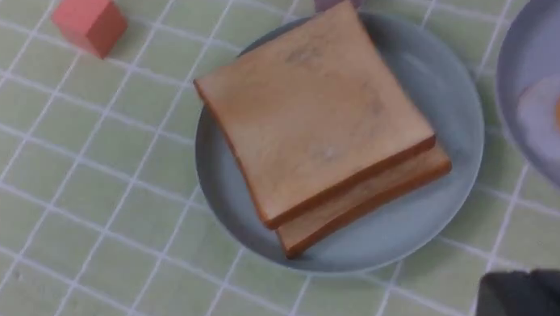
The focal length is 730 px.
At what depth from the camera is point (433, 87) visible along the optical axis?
19.56 inches

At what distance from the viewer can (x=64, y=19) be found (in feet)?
1.76

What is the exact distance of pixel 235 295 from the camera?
0.46 m

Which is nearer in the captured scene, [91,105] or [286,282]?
[286,282]

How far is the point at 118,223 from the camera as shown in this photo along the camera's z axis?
0.50 m

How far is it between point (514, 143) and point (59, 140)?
316 mm

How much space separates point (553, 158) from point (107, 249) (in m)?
0.29

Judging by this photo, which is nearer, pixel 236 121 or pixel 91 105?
pixel 236 121

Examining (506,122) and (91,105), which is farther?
(91,105)

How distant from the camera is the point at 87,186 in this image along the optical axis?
20.23 inches

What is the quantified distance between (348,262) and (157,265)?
12.5 centimetres

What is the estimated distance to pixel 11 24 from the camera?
0.59m

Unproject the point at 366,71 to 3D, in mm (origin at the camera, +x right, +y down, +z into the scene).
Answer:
(54, -54, 463)

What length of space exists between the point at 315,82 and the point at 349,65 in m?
0.02

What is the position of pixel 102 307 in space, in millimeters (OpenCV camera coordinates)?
(-115, 97, 472)

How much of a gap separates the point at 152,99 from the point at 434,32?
207mm

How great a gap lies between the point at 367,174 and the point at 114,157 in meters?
0.19

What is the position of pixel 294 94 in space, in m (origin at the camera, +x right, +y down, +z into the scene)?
(0.009, -0.041, 0.466)

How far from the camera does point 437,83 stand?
0.50 metres

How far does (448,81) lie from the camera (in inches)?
19.34

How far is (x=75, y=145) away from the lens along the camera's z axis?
53.0cm
